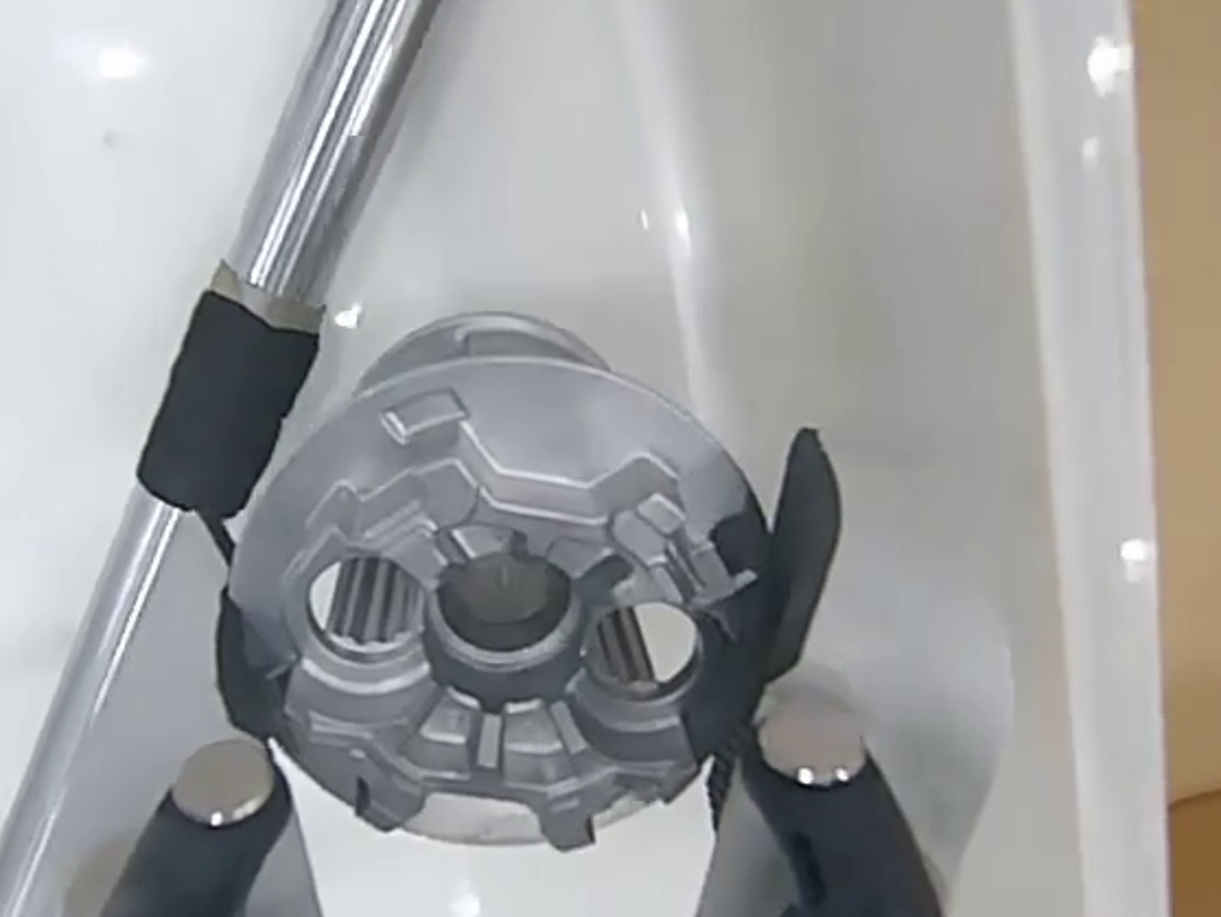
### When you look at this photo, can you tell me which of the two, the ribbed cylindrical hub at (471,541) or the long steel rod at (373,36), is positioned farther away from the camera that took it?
the long steel rod

